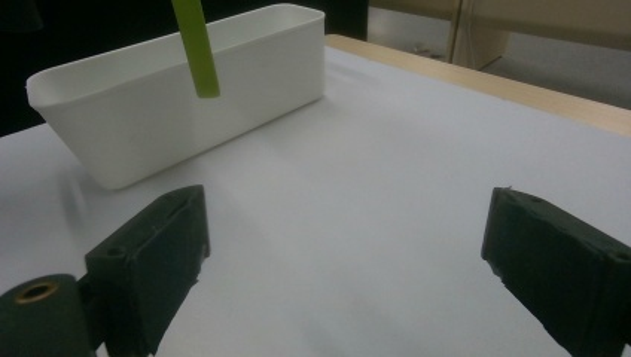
**Question:** Check the length of the white bin. Round it.
**Answer:** about 0.25 m

